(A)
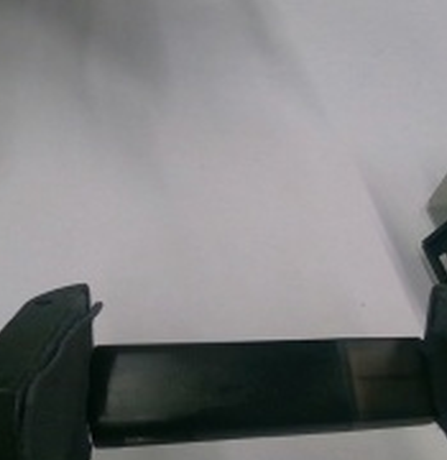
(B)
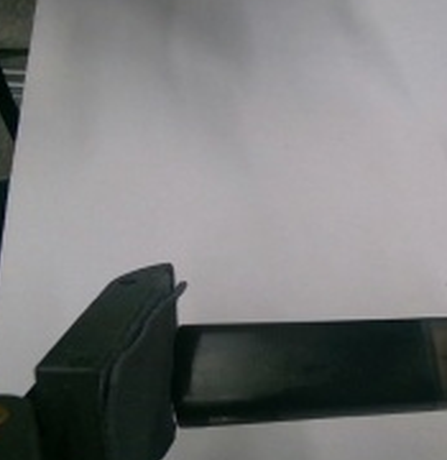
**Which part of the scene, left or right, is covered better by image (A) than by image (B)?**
right

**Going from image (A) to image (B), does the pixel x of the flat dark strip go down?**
no

